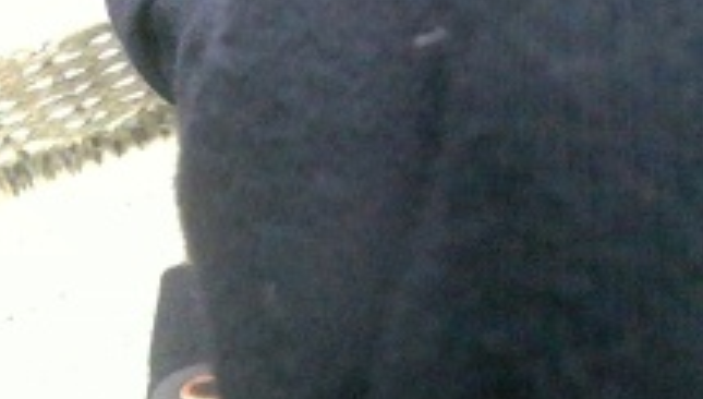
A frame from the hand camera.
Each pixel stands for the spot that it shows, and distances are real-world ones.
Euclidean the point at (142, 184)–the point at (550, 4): 270 mm
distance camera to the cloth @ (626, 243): 47 mm
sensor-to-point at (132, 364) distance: 274 mm
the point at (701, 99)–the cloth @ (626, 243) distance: 11 mm
